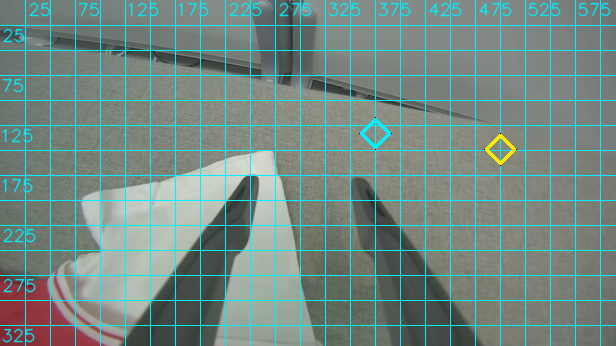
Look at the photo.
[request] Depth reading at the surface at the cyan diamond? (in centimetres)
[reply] 19 cm
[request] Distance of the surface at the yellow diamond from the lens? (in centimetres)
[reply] 19 cm
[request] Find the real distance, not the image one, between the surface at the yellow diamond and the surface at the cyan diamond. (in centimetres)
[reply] 11 cm
